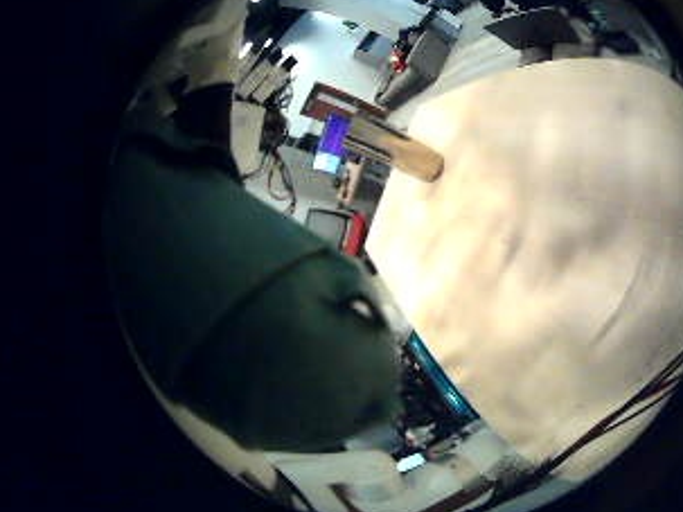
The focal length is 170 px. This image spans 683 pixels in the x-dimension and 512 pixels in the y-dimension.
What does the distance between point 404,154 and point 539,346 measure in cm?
48.0

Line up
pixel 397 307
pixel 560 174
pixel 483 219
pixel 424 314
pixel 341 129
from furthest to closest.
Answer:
pixel 341 129 > pixel 397 307 > pixel 424 314 > pixel 483 219 > pixel 560 174

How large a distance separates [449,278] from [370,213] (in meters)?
2.258

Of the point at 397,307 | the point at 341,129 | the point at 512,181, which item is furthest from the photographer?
the point at 341,129

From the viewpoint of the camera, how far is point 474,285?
0.845 ft

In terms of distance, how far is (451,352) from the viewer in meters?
0.291

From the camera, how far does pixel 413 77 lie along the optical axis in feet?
4.371

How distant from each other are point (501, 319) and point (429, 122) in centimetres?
67.2

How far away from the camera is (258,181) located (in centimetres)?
220.0

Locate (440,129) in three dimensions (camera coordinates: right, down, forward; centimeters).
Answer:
(29.3, -41.1, 38.2)

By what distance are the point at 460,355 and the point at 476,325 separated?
0.257 ft

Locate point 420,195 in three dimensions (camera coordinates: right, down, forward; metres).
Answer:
(0.237, -0.188, 0.461)

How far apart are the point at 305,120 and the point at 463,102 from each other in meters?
3.631

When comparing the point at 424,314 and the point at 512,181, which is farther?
the point at 424,314

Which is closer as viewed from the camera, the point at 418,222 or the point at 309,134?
the point at 418,222

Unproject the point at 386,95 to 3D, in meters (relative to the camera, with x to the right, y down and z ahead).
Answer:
(0.509, -2.640, 1.993)

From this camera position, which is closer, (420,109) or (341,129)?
(420,109)

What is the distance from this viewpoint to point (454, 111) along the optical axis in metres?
0.320

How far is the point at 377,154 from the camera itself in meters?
0.362

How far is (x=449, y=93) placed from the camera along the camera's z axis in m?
0.336

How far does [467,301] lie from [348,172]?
5.460 ft

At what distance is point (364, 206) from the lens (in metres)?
2.432

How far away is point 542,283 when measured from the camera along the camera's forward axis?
0.131 metres
